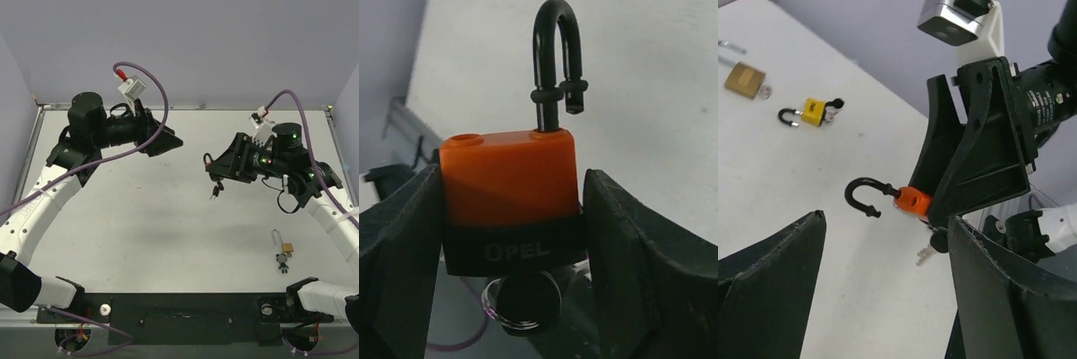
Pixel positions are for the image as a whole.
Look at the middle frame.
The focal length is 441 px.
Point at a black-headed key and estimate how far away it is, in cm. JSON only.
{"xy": [523, 300], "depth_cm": 13.3}
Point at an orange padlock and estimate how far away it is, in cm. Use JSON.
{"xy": [508, 175], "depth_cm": 13.1}
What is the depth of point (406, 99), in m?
0.821
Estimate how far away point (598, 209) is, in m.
0.114
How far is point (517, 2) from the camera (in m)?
0.582
